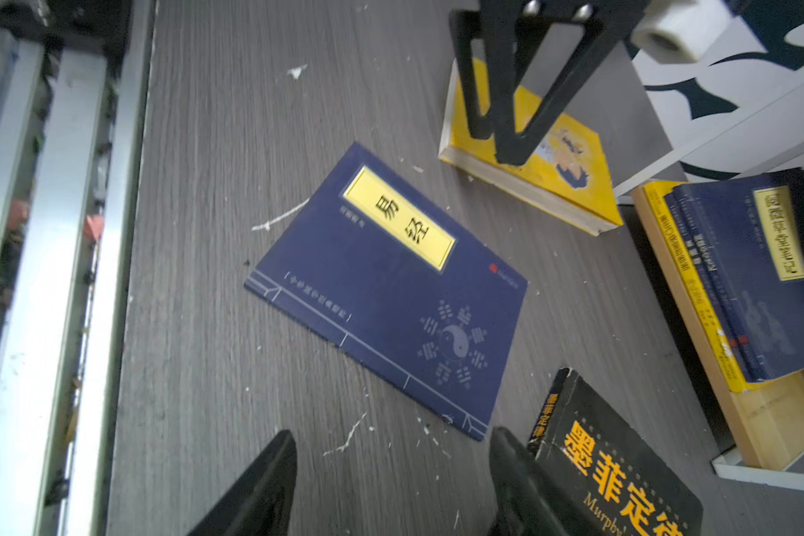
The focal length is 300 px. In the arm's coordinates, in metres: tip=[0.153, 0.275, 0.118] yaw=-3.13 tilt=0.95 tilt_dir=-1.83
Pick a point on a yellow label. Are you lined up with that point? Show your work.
Yellow label: at (370, 194)
Where the gripper would land if lowered straight down: (333, 431)
Gap right in the picture ≈ 0.012 m
Gap up in the picture ≈ 0.152 m
Picture right, in the arm's axes = (cos(yaw), sin(yaw)) = (cos(-3.13), sin(-3.13)) = (-1.000, -0.012)
Picture up, in the arm's axes = (-sin(yaw), cos(yaw)) = (0.012, -1.000)
Move = gap right × picture right + gap up × picture up = 0.012 × (-1.000, -0.012) + 0.152 × (0.012, -1.000) = (-0.010, -0.152) m
Goal = tip + move = (0.153, 0.275) + (-0.010, -0.152) = (0.143, 0.123) m
Length of the move = √((-0.010)² + (-0.152)²) = 0.152 m
Lined up (within 0.02 m)? 0.152 ≥ 0.02, so no
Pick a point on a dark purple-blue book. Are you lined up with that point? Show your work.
Dark purple-blue book: at (374, 269)
Where the gripper would land if lowered straight down: (333, 431)
Gap right in the picture ≈ 0.018 m
Gap up in the picture ≈ 0.098 m
Picture right, in the arm's axes = (cos(yaw), sin(yaw)) = (cos(-3.13), sin(-3.13)) = (-1.000, -0.012)
Picture up, in the arm's axes = (-sin(yaw), cos(yaw)) = (0.012, -1.000)
Move = gap right × picture right + gap up × picture up = 0.018 × (-1.000, -0.012) + 0.098 × (0.012, -1.000) = (-0.017, -0.098) m
Goal = tip + move = (0.153, 0.275) + (-0.017, -0.098) = (0.136, 0.177) m
Length of the move = √((-0.017)² + (-0.098)²) = 0.099 m
Lined up (within 0.02 m)? 0.099 ≥ 0.02, so no
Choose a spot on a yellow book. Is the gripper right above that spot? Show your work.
Yellow book: at (561, 181)
Where the gripper would land if lowered straight down: (333, 431)
Gap right in the picture ≈ 0.217 m
Gap up in the picture ≈ 0.217 m
Picture right, in the arm's axes = (cos(yaw), sin(yaw)) = (cos(-3.13), sin(-3.13)) = (-1.000, -0.012)
Picture up, in the arm's axes = (-sin(yaw), cos(yaw)) = (0.012, -1.000)
Move = gap right × picture right + gap up × picture up = 0.217 × (-1.000, -0.012) + 0.217 × (0.012, -1.000) = (-0.214, -0.220) m
Goal = tip + move = (0.153, 0.275) + (-0.214, -0.220) = (-0.061, 0.055) m
Length of the move = √((-0.214)² + (-0.220)²) = 0.307 m
Lined up (within 0.02 m)? 0.307 ≥ 0.02, so no
